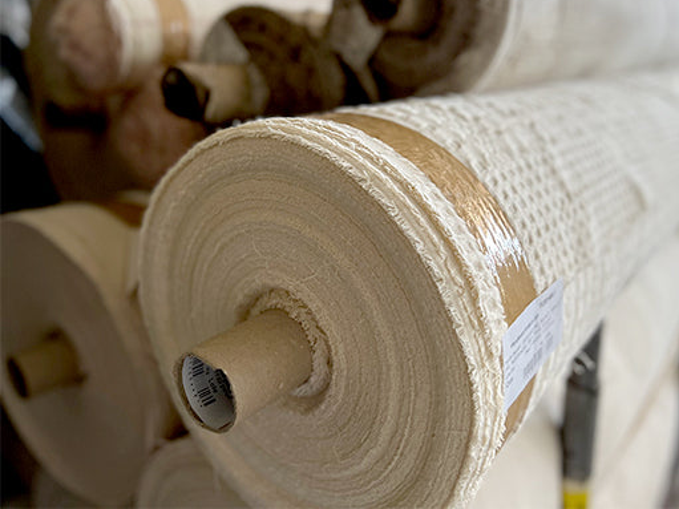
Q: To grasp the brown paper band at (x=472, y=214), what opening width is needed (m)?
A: roughly 0.04 meters
